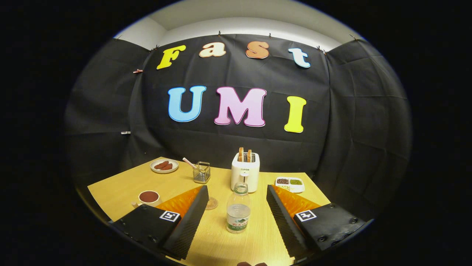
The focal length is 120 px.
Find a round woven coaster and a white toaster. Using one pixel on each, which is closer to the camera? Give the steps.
Round woven coaster: pixel (212, 204), depth ≈ 38.9 cm
White toaster: pixel (245, 170), depth ≈ 47.4 cm
Depths: 38.9 < 47.4
Answer: round woven coaster
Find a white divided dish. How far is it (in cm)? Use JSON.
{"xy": [297, 188], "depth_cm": 49.2}
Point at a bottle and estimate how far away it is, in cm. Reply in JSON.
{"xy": [238, 210], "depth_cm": 21.0}
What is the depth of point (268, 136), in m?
0.805
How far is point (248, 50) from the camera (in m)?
0.743
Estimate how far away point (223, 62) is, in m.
0.770
